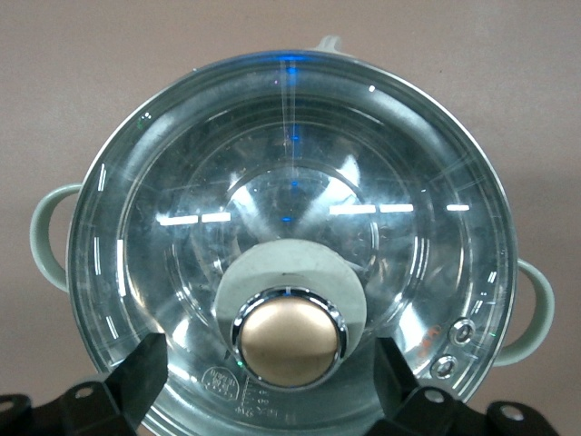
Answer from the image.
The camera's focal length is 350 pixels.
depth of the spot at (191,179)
0.203 m.
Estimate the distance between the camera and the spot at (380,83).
0.168 m.
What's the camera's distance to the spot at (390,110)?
0.176 m.
